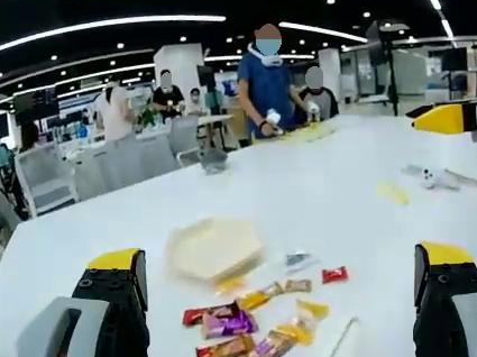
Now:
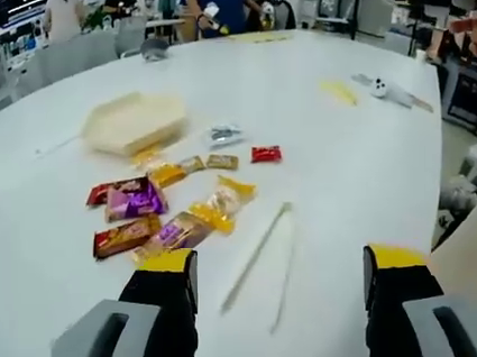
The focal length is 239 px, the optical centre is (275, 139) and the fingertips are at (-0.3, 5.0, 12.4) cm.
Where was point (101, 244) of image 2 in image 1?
out of view
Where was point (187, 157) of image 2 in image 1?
[269, 284]
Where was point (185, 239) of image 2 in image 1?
[276, 352]
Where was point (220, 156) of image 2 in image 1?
[296, 281]
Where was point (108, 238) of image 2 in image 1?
[209, 353]
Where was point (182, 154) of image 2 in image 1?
[263, 280]
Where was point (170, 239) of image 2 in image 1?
[264, 353]
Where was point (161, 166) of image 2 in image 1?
[247, 295]
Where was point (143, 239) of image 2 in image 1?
[240, 353]
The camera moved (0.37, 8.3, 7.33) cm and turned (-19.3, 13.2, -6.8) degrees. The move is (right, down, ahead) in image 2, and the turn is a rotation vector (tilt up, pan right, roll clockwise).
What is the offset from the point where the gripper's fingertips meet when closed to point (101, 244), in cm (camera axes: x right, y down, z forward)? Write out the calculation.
Match in image 1: out of view, so can't triangulate
Estimated depth ≈ 17.6 cm
Right of the camera ≈ -17.6 cm
Down from the camera ≈ 10.6 cm
Offset = (right, down, depth) - fingertips = (-17.6, 10.6, 17.6) - (-0.3, 5.0, 12.4) = (-17.3, 5.6, 5.2) cm
If I closed now, would that point be between the fingertips? no
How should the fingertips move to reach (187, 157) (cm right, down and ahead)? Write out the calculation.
Match in image 1: (269, 284)
Lens distortion: too large to triangulate
Estimated depth ≈ 31.6 cm
Right of the camera ≈ -12.2 cm
Down from the camera ≈ 2.6 cm
Offset = (right, down, depth) - fingertips = (-12.2, 2.6, 31.6) - (-0.3, 5.0, 12.4) = (-11.9, -2.4, 19.2) cm
If I closed now, would that point be between the fingertips? no
